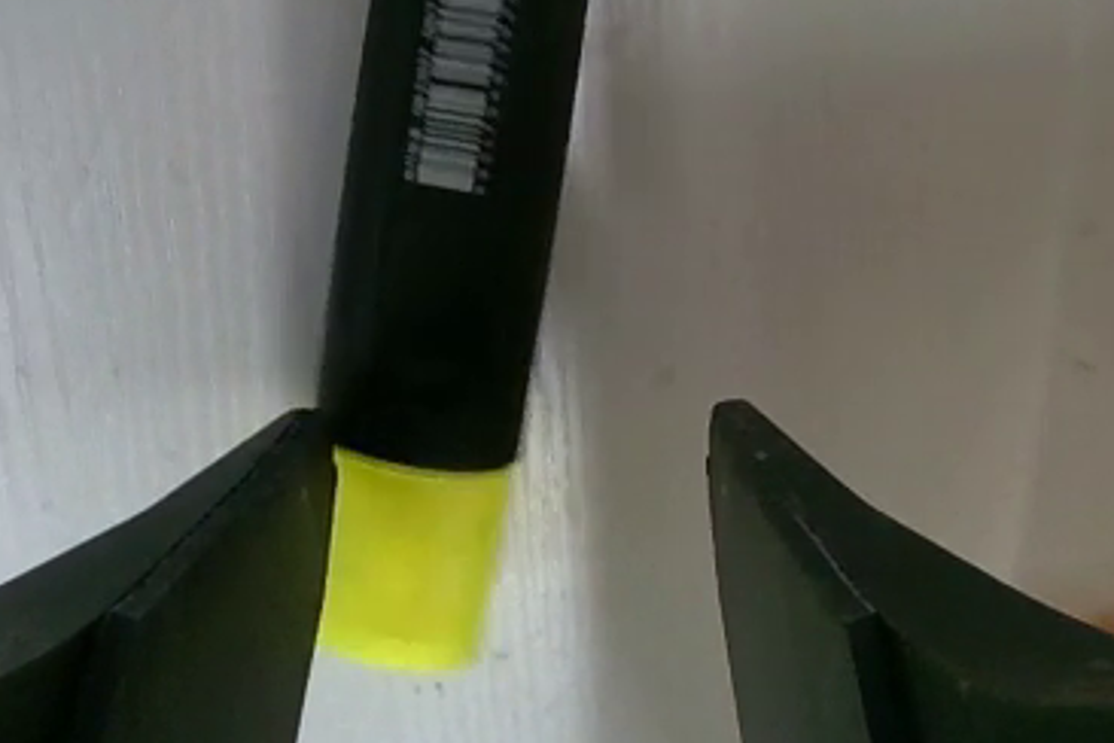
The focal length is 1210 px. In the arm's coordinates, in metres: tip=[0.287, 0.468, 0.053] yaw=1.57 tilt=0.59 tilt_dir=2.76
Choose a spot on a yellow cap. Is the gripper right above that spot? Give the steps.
Yellow cap: pixel (418, 534)
Going straight down, the gripper lands at: (517, 424)
Error right in the picture: about -0.013 m
Error up in the picture: about -0.014 m
Picture right, in the arm's axes = (cos(yaw), sin(yaw)) = (cos(1.57), sin(1.57)) = (0.001, 1.000)
Picture up, in the arm's axes = (-sin(yaw), cos(yaw)) = (-1.000, 0.001)
Move = error right * picture right + error up * picture up = -0.013 * (0.001, 1.000) + (-0.014) * (-1.000, 0.001) = (0.014, -0.013) m
New position = tip + move = (0.287, 0.468) + (0.014, -0.013) = (0.301, 0.455) m
Distance to move = sqrt(0.014^2 + (-0.013)^2) = 0.019 m
Lined up (within 0.02 m)? 0.019 < 0.02, so yes
